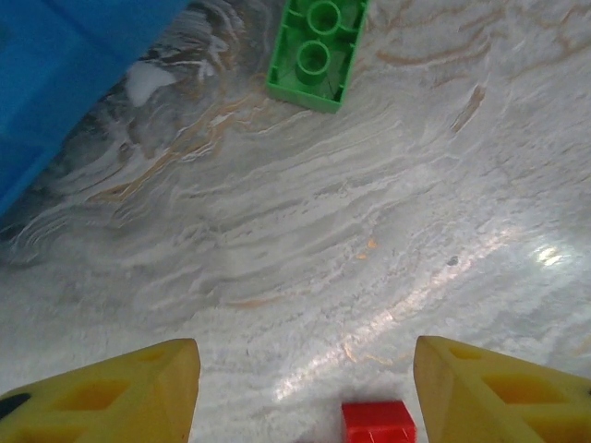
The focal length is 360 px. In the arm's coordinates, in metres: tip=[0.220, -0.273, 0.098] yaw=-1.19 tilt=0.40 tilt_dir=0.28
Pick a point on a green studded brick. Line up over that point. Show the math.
Green studded brick: at (314, 46)
Where the gripper would land: (298, 286)
Gap right in the image ≈ 0.006 m
Gap up in the image ≈ 0.102 m
Image right, in the arm's axes = (cos(yaw), sin(yaw)) = (cos(-1.19), sin(-1.19)) = (0.372, -0.928)
Image up, in the arm's axes = (-sin(yaw), cos(yaw)) = (0.928, 0.372)
Move = gap right × image right + gap up × image up = 0.006 × (0.372, -0.928) + 0.102 × (0.928, 0.372) = (0.097, 0.032) m
Goal = tip + move = (0.220, -0.273) + (0.097, 0.032) = (0.317, -0.241) m
Distance to move = √(0.097² + 0.032²) = 0.102 m
Lined up before moving (within 0.02 m)? 0.102 ≥ 0.02, so no
